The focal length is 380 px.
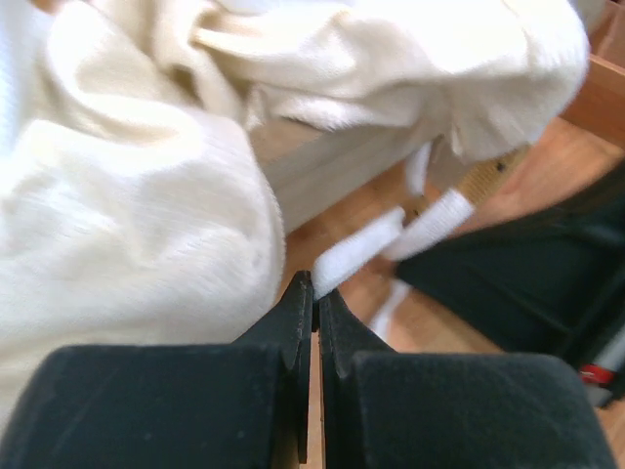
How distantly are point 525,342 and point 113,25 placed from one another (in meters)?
0.181

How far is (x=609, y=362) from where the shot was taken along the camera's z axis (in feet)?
0.442

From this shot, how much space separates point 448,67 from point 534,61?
0.021 metres

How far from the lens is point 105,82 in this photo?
79 millimetres

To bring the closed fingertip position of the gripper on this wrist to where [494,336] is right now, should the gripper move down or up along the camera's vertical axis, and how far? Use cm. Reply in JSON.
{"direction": "down", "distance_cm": 2.5}

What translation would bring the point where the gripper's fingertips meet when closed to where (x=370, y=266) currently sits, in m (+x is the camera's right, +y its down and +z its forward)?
(0.031, -0.002, 0.075)

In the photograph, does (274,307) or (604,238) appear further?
(604,238)

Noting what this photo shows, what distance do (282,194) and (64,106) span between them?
0.196 ft

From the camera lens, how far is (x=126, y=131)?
7.9cm

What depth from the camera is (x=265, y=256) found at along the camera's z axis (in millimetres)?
90

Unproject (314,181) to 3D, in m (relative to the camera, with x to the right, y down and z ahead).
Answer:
(-0.001, -0.019, 0.127)

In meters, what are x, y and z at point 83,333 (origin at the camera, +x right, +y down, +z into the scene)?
(-0.047, 0.019, 0.075)

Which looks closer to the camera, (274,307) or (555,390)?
(555,390)

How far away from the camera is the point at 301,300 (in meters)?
0.113

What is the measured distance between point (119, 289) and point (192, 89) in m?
0.053

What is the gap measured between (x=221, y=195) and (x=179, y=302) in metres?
0.025

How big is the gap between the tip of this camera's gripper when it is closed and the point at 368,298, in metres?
0.074

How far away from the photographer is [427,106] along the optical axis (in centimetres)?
11.6

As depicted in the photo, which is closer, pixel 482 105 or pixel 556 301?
pixel 482 105

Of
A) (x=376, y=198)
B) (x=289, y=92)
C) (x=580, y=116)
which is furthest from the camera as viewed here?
(x=580, y=116)

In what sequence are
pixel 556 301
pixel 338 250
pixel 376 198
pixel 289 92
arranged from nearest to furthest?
pixel 289 92, pixel 338 250, pixel 556 301, pixel 376 198

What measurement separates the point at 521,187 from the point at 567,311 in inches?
5.53

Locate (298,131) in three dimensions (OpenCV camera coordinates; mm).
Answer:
(-6, -30, 107)

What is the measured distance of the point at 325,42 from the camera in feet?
0.299

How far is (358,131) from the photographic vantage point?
0.120 metres

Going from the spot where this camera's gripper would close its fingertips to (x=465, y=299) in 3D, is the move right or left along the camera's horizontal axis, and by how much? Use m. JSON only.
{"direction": "right", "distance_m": 0.068}

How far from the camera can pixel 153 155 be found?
0.254 ft
